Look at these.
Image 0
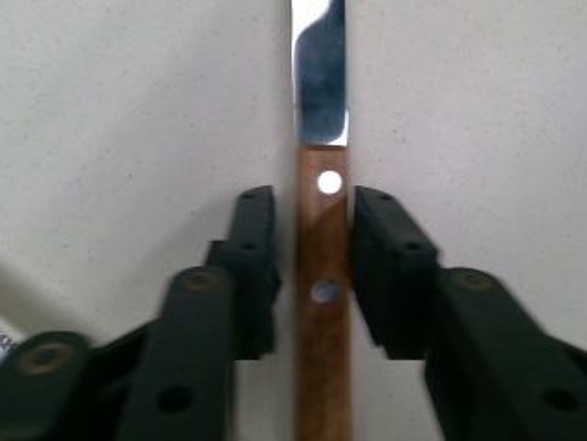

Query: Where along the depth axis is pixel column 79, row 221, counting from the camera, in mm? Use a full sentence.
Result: The camera sees pixel column 79, row 221 at a depth of 107 millimetres.
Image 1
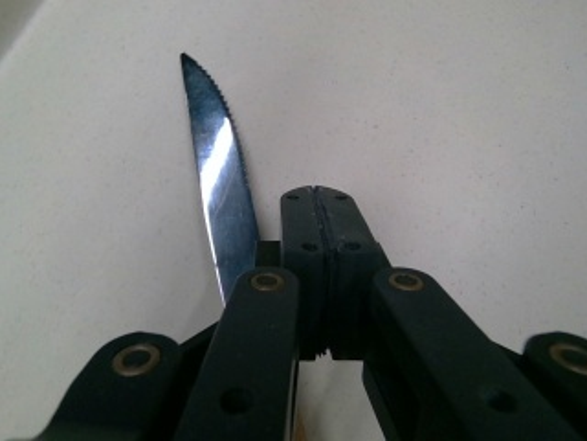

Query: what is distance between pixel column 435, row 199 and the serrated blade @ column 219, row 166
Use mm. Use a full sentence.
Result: Measured point to point, pixel column 435, row 199 and the serrated blade @ column 219, row 166 are 71 millimetres apart.
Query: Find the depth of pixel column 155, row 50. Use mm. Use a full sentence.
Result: In camera coordinates, pixel column 155, row 50 has a depth of 139 millimetres.
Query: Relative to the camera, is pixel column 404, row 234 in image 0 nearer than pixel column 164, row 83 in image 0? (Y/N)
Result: Y.
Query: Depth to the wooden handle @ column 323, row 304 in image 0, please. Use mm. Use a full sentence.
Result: The wooden handle @ column 323, row 304 in image 0 sits 93 millimetres from the camera.
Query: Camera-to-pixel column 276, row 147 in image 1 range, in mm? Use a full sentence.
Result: Pixel column 276, row 147 in image 1 is at a depth of 132 millimetres.
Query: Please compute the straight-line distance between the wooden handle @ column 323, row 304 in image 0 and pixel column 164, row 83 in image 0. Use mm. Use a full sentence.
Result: The real-world distance between the wooden handle @ column 323, row 304 in image 0 and pixel column 164, row 83 in image 0 is approximately 73 millimetres.
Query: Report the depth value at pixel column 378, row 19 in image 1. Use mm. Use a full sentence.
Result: Pixel column 378, row 19 in image 1 is at a depth of 144 millimetres.
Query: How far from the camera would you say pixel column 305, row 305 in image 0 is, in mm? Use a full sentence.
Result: From the lens, pixel column 305, row 305 in image 0 is about 94 millimetres away.
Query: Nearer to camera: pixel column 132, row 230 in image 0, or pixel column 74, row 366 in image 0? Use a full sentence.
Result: Between pixel column 132, row 230 in image 0 and pixel column 74, row 366 in image 0, the one that comes first in depth is pixel column 74, row 366 in image 0.
